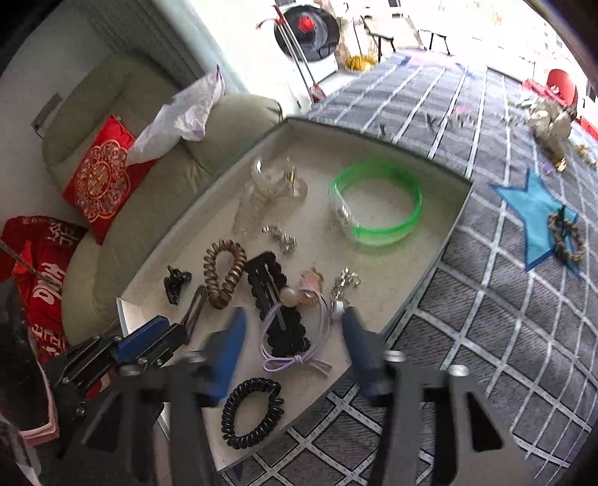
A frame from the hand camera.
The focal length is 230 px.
1. Calculate the distance from the spot at pixel column 400, row 243 to the grey checked bed cover near column 486, row 299. Roughly is fine.
8 cm or so.
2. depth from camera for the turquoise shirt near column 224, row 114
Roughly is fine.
I don't see any turquoise shirt in this image.
3. Find the black scalloped barrette and give the pixel.
column 277, row 307
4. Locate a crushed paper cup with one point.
This photo doesn't show any crushed paper cup.
